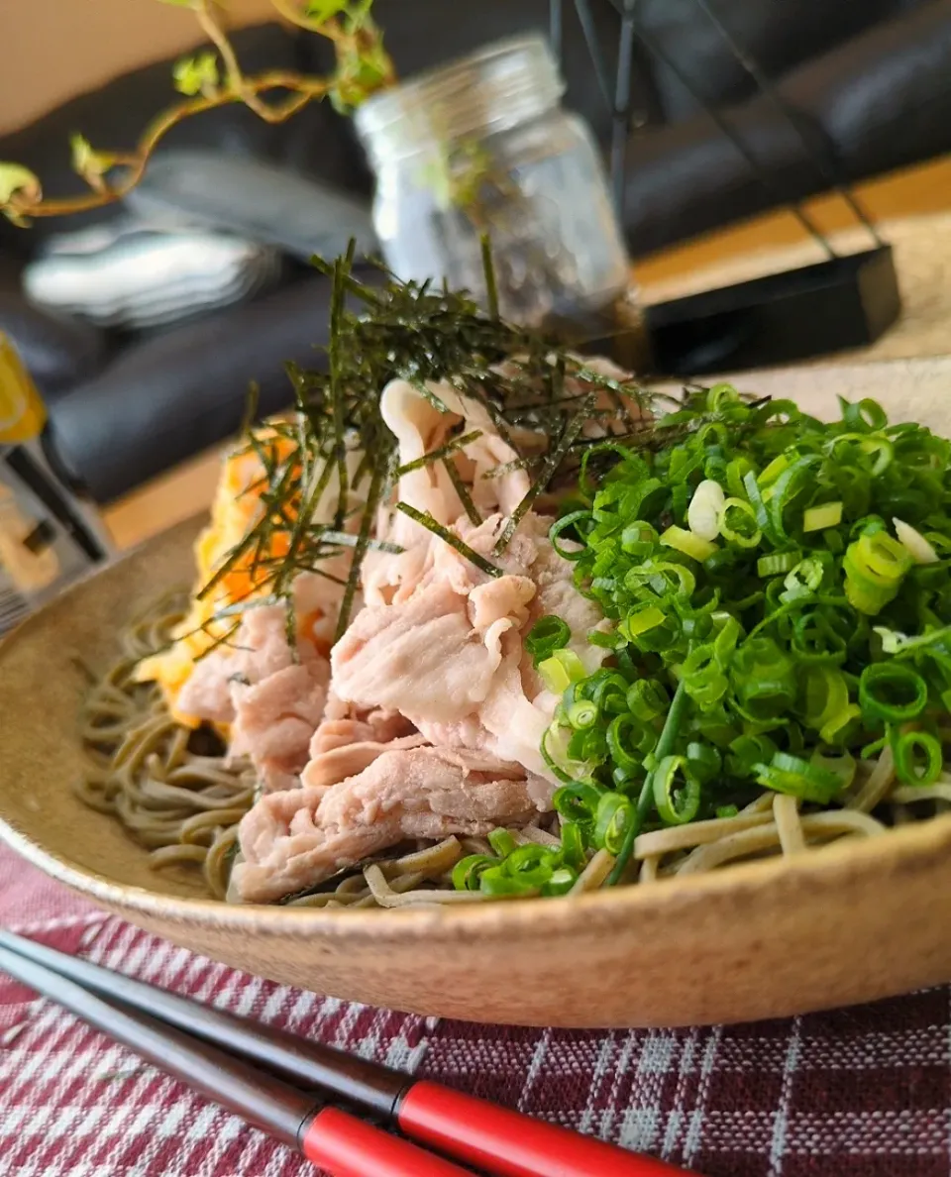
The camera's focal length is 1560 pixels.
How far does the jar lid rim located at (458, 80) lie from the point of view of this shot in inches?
20 inches
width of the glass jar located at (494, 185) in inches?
3 inches
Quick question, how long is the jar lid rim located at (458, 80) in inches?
3 inches
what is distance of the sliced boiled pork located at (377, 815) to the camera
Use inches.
13 inches
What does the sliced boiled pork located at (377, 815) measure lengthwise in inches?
3 inches
